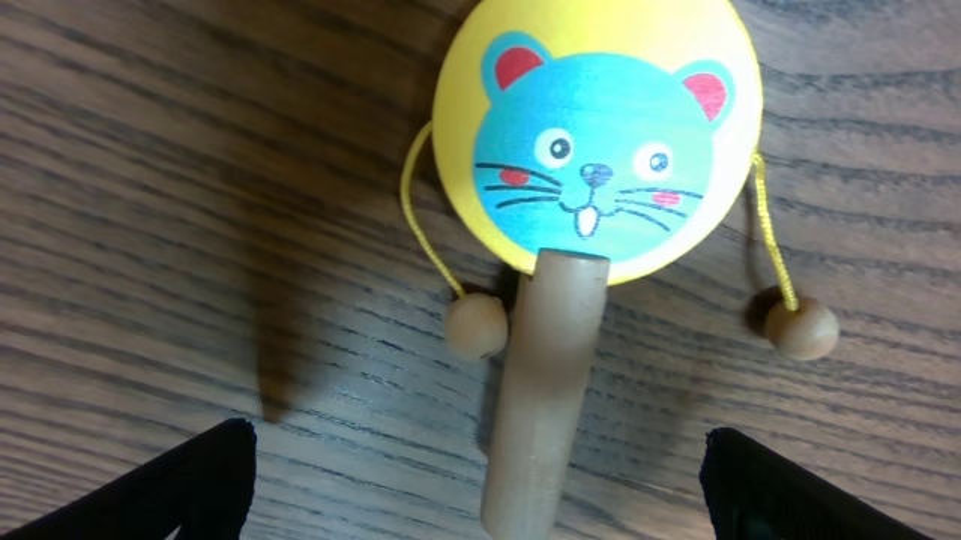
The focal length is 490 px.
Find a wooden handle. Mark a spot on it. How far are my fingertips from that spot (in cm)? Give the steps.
Where the fingertips would meet: pixel (476, 444), depth: about 9.5 cm
Wooden handle: pixel (562, 297), depth: about 7.9 cm
Forward = object depth - fingertip depth = 7.9 - 9.5 = -1.6 cm
Right of the fingertips: about 1.4 cm
Down from the fingertips: about -3.0 cm
Distance = sqrt(forward^2 + right^2 + down^2) = sqrt((-1.6)^2 + 1.4^2 + (-3.0)^2) = 3.7 cm
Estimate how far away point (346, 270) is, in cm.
9.3
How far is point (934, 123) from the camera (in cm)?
8.4
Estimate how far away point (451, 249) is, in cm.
9.1
